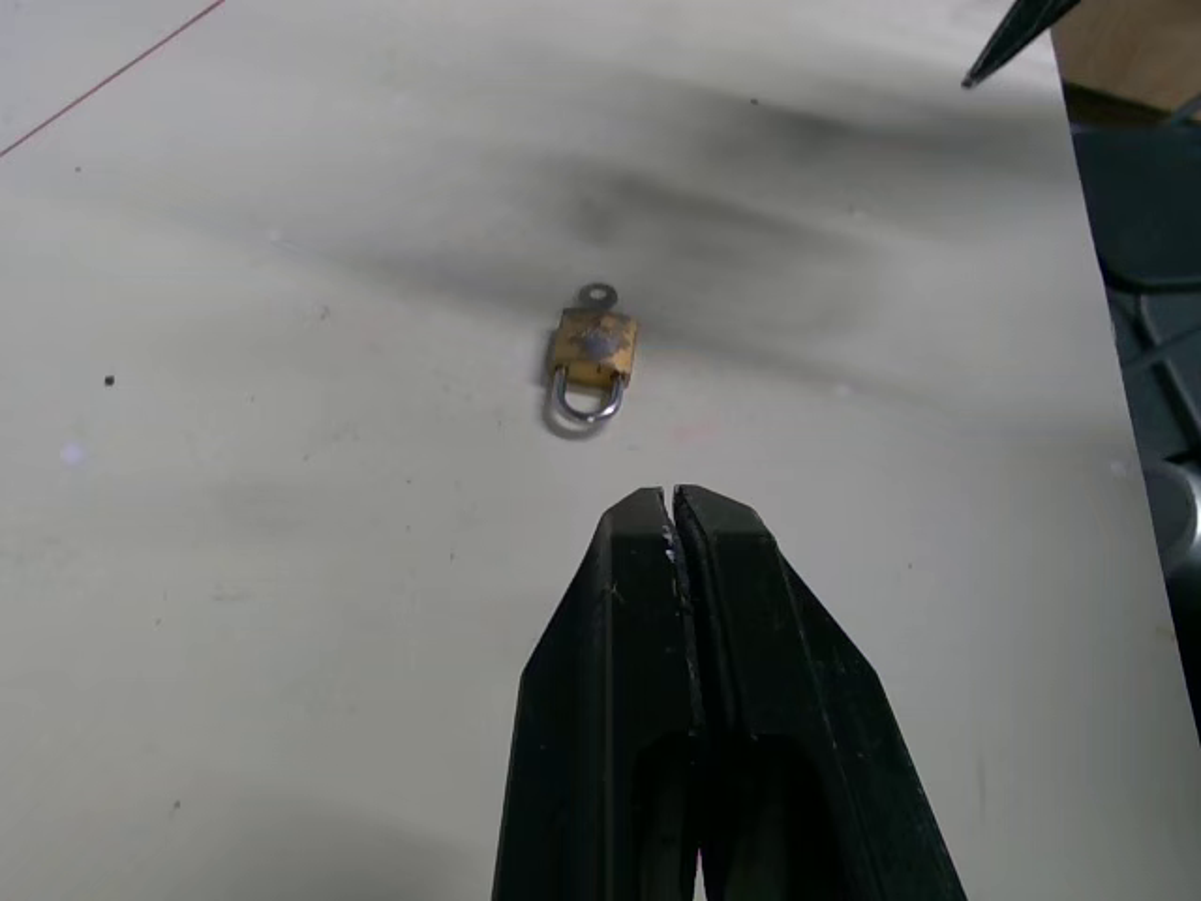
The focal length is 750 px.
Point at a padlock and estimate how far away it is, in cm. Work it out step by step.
Position in the image: (593, 338)
Endpoints: (552, 347), (633, 360)
Size in pixels = √((633 - 552)² + (360 - 347)²) = 82 px
Physical size ≈ 2.3 cm
Distance = focal length × physical size / size in pixels = 750 × 2.3 / 82 = 21.0 cm
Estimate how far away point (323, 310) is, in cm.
21.7
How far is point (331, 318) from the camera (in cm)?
21.5
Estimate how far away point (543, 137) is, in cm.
28.2
